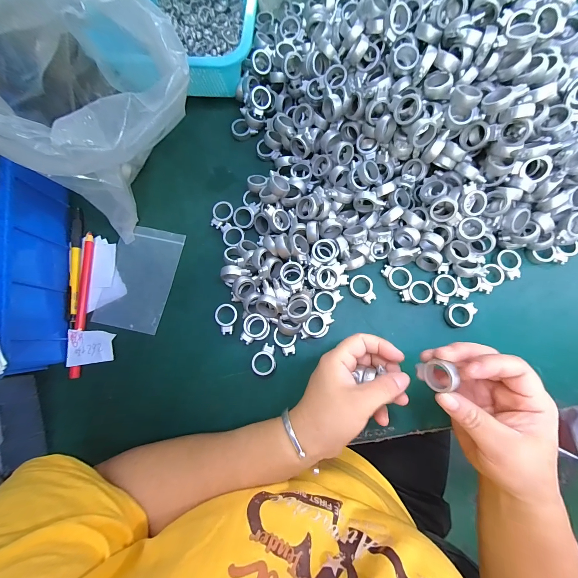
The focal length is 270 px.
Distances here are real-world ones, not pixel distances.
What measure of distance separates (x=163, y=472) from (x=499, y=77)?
0.475 meters

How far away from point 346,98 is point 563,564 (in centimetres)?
44.8

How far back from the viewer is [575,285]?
0.302m

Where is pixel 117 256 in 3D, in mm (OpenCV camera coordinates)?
(-209, -40, 324)

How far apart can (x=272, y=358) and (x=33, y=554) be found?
202 millimetres

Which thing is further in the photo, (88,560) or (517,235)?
(517,235)

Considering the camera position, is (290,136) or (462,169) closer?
(462,169)

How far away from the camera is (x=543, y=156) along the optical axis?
0.895 ft

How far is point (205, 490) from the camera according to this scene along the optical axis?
0.707ft

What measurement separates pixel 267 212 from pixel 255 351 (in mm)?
155

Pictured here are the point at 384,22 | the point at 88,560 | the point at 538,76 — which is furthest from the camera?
the point at 384,22

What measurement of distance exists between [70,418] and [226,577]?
266 millimetres

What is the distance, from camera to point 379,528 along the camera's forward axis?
21.7 centimetres

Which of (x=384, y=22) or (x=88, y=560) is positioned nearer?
(x=88, y=560)

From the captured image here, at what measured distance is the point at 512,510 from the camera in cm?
21.5

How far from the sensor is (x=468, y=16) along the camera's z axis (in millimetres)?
253

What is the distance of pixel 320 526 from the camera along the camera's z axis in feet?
0.666

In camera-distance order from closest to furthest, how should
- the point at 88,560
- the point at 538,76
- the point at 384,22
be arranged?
1. the point at 88,560
2. the point at 538,76
3. the point at 384,22

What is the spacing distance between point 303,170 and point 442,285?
21.5 cm

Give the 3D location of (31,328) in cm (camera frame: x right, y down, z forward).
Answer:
(-27.0, 4.1, 27.8)

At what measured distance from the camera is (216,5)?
1.223 ft

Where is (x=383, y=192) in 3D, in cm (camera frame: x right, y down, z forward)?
(10.6, -10.8, 29.7)

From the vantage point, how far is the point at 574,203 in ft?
0.964
